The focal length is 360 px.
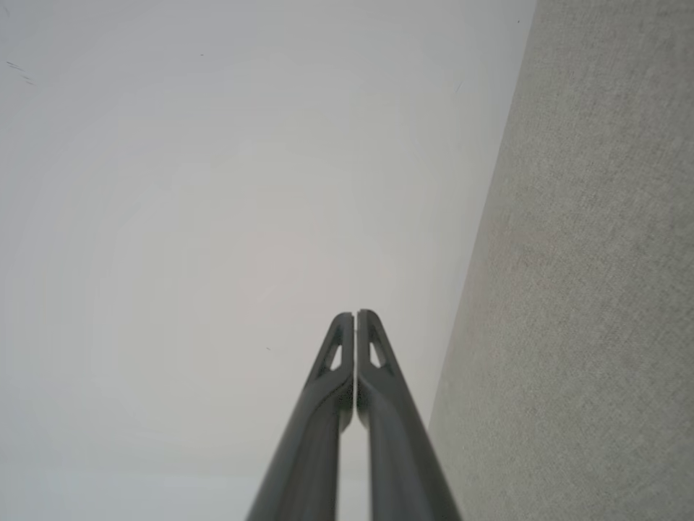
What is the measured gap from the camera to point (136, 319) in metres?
0.576

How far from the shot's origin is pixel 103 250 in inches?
20.77

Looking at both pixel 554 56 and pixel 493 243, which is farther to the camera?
pixel 493 243

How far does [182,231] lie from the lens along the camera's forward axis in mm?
522

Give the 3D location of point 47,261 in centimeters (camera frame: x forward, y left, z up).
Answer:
(53.0, 45.0, -0.2)

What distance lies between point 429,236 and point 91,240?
1.639ft

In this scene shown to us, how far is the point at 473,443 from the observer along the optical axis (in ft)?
1.213

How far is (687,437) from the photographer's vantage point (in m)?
0.139

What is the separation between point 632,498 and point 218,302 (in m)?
0.533

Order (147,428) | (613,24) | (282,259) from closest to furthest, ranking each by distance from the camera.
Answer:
(613,24) → (282,259) → (147,428)

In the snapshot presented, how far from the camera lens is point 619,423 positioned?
0.175m

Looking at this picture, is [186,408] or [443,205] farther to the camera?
[186,408]

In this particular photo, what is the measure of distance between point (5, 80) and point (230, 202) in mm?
308

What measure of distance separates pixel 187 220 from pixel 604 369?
0.505 metres

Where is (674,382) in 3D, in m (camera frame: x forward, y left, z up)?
(0.147, -0.138, -0.051)

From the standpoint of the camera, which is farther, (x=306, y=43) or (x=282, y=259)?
(x=282, y=259)

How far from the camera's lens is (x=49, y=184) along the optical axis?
0.485 meters

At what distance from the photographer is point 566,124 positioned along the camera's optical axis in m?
0.235

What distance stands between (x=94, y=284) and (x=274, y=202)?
31.1 centimetres

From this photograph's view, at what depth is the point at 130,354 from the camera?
604 millimetres

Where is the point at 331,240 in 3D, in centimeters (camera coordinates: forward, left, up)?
(54.0, 2.3, 2.9)

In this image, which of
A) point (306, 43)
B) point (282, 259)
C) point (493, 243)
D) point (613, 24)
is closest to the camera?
point (613, 24)

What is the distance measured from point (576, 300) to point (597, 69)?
137 mm
